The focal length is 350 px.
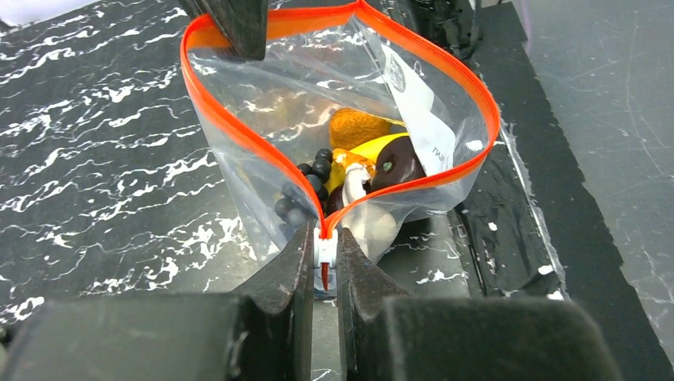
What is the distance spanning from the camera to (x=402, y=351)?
0.031 m

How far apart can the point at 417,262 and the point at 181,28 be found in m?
0.502

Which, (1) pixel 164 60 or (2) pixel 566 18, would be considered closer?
(2) pixel 566 18

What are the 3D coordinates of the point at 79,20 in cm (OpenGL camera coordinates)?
(-45.4, 31.4, -61.3)

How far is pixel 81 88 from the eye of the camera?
547mm

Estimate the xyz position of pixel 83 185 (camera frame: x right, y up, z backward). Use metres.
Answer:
(-0.345, 0.012, -0.474)

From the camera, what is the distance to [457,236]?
0.339 m

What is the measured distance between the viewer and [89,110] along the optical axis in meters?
0.524

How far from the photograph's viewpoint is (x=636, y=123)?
334 millimetres

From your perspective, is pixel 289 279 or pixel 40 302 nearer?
pixel 289 279

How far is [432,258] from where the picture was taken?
33.5cm

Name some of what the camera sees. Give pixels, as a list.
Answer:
- orange fruit (354,126)
- yellow banana (374,149)

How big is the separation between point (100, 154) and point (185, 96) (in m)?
0.148

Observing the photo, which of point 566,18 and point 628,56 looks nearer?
point 628,56

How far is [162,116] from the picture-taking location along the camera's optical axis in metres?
0.484

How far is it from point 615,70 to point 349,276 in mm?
425

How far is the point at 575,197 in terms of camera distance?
0.322m

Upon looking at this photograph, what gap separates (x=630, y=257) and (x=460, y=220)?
143 millimetres
